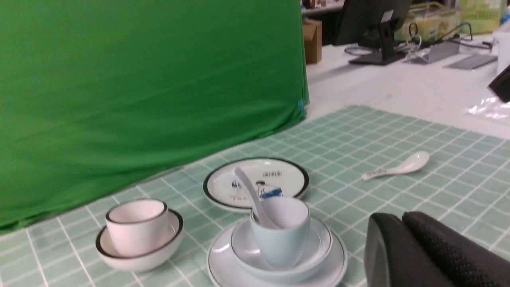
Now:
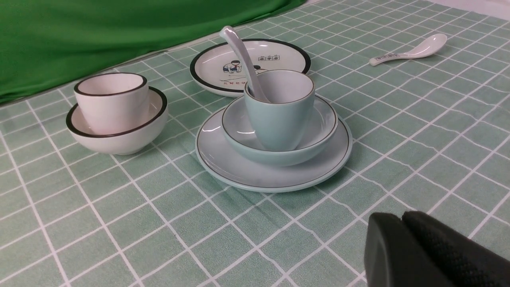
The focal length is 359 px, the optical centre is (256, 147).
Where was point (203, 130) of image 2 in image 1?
[214, 249]
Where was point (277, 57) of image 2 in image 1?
[280, 173]
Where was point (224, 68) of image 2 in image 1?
[232, 184]
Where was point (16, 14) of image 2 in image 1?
[58, 145]
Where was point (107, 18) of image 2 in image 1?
[134, 144]
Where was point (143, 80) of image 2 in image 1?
[164, 206]
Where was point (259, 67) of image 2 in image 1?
[264, 183]
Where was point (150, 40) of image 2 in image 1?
[169, 159]
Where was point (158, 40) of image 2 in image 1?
[176, 159]
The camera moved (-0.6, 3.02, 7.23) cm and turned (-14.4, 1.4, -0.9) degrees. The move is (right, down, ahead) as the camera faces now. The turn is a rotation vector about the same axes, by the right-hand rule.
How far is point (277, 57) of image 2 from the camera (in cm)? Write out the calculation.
Same point in image 1: (280, 173)
Lens distortion: small
With the camera's turn undone = (280, 173) rotated by (14.4, -1.4, 0.9) degrees = (272, 82)
Parallax in y = 82 - 57 = 25 px
Pixels from centre = 82 - 147 = -65 px
Depth = (focal length * move down - pixels from centre * move ahead) / parallax = (359 * 3.02 - (-65) * 7.23) / 25 = (1084.18 - (-469.95)) / 25 = 1554.13 / 25 = 62.2 cm
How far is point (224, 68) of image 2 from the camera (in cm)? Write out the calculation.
Same point in image 1: (232, 184)
Lens distortion: small
With the camera's turn undone = (232, 184) rotated by (14.4, -1.4, 0.9) degrees = (223, 93)
Parallax in y = 93 - 68 = 25 px
Pixels from centre = 93 - 147 = -54 px
Depth = (focal length * move down - pixels from centre * move ahead) / parallax = (359 * 3.02 - (-54) * 7.23) / 25 = (1084.18 - (-390.42)) / 25 = 1474.6 / 25 = 59.0 cm
